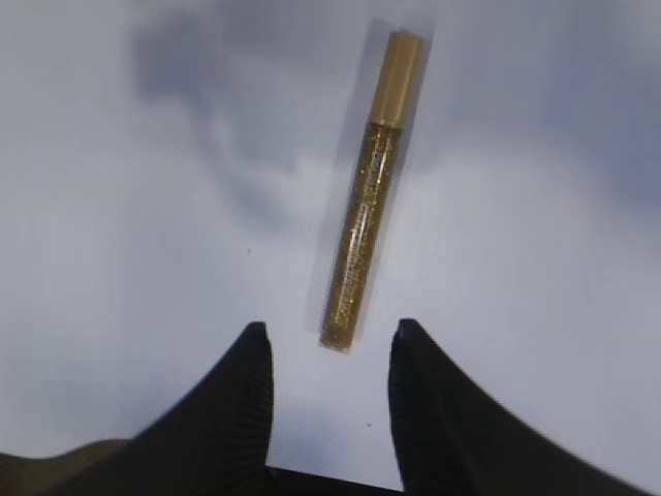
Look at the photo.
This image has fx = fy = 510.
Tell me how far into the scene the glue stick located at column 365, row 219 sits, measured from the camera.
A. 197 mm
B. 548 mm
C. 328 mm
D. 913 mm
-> A. 197 mm
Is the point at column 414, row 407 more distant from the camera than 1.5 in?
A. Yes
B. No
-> A. Yes
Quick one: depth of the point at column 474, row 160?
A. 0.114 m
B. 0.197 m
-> B. 0.197 m
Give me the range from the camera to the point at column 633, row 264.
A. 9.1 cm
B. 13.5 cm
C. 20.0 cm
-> C. 20.0 cm
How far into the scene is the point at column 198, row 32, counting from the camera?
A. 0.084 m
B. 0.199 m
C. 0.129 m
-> B. 0.199 m
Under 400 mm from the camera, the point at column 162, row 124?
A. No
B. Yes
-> B. Yes
